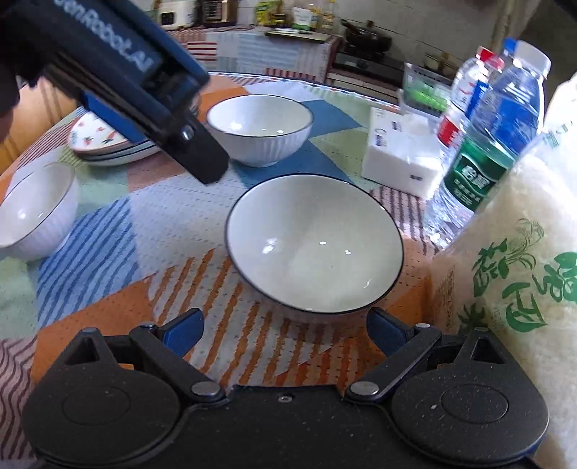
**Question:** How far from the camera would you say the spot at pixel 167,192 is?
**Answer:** 0.265 m

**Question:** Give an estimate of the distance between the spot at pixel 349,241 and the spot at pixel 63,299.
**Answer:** 0.254 m

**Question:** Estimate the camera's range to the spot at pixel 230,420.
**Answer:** 0.048 m

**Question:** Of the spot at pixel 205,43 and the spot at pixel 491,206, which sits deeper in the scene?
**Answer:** The spot at pixel 205,43

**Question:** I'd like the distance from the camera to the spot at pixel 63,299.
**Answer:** 0.178 m

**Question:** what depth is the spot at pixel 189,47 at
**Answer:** 1.041 m

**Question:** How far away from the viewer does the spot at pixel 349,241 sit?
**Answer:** 0.199 m

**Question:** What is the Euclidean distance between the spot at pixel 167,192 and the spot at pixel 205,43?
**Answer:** 1.268 m

